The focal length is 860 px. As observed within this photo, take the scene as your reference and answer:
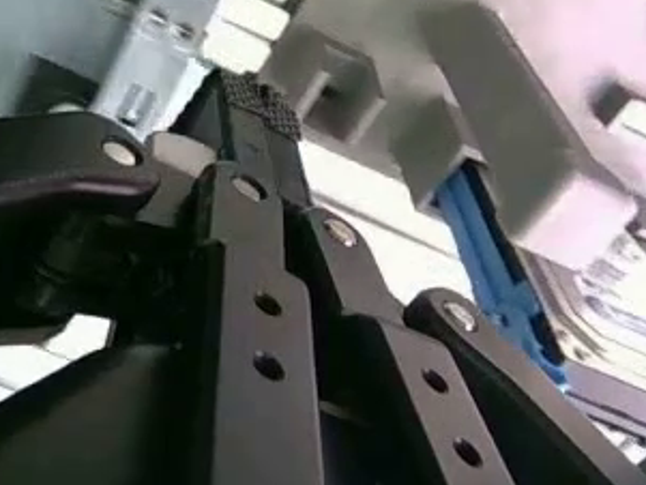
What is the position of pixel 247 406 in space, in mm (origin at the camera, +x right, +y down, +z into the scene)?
(-7, 15, 77)

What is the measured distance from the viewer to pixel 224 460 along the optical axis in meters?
0.07

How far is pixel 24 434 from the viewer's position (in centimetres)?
7.1

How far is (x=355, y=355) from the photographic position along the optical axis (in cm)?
10.4

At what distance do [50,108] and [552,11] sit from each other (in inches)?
9.52

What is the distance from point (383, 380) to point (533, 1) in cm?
30.5

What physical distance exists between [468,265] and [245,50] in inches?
5.26

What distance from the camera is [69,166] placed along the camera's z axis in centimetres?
9.9

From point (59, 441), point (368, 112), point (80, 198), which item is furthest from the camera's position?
point (368, 112)

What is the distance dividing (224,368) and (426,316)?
4.6 cm

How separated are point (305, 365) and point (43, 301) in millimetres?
36

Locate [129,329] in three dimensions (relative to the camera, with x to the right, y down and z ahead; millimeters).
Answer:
(-25, 11, 109)

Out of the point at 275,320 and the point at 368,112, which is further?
the point at 368,112

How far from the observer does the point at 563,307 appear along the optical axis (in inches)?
11.98

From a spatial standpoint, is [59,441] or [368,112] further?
[368,112]

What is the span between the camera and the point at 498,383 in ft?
0.37

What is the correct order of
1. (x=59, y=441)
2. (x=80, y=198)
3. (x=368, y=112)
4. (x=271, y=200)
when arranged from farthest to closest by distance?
(x=368, y=112) → (x=271, y=200) → (x=80, y=198) → (x=59, y=441)

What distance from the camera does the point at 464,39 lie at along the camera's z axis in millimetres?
358

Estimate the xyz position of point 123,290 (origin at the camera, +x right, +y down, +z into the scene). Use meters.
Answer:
(-0.026, 0.006, 0.111)

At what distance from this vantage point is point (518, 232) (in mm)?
264

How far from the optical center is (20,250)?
0.10m

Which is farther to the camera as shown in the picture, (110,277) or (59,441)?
(110,277)
